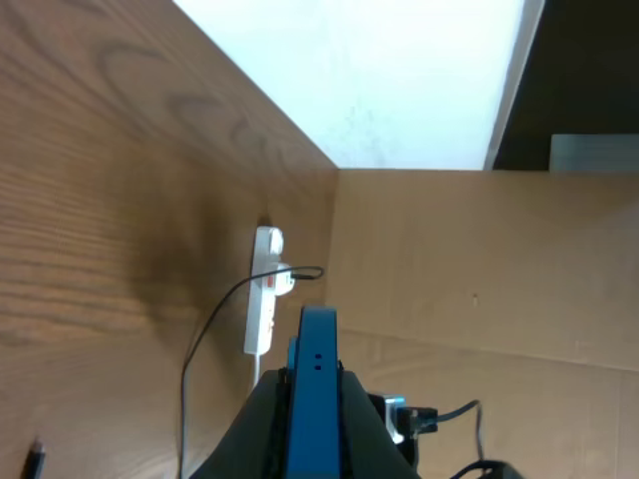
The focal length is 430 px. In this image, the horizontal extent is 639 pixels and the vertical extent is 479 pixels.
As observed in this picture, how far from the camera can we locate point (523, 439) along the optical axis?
2.977 ft

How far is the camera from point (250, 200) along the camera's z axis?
682 mm

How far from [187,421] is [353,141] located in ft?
2.010

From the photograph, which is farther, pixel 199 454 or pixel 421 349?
pixel 421 349

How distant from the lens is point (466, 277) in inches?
38.75

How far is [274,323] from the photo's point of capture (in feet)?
2.687

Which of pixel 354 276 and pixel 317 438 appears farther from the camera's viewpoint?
pixel 354 276

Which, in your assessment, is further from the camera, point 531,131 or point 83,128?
point 531,131

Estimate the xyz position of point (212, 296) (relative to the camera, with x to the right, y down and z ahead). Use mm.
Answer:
(-148, 78, 592)

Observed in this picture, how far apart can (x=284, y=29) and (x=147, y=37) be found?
6.19 inches

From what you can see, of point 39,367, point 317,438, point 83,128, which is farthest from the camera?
point 83,128

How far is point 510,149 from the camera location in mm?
988

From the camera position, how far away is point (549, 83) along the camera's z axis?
768 millimetres

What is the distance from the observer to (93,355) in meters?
0.396

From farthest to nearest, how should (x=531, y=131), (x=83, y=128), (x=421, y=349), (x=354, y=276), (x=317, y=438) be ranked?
1. (x=354, y=276)
2. (x=421, y=349)
3. (x=531, y=131)
4. (x=83, y=128)
5. (x=317, y=438)

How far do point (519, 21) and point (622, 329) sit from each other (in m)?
0.709

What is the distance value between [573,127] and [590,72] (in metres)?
0.178

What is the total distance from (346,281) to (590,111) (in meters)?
0.625

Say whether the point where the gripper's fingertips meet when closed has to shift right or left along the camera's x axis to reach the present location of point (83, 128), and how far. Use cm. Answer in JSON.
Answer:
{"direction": "left", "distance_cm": 20.0}

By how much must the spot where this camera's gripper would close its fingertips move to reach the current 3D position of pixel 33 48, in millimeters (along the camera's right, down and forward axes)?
(-212, -177, 222)

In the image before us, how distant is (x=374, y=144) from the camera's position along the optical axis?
2.977 feet

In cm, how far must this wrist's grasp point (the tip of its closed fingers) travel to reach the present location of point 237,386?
63.7

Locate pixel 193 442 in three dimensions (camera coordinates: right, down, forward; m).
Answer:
(-0.169, 0.272, 0.573)

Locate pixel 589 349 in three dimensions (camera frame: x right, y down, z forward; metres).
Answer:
(0.551, 0.225, 0.885)

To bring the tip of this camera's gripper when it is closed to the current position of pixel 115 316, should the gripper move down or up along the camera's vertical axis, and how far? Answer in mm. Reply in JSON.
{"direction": "down", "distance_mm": 41}

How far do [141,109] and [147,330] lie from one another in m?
0.233

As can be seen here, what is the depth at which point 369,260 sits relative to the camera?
106.7 centimetres
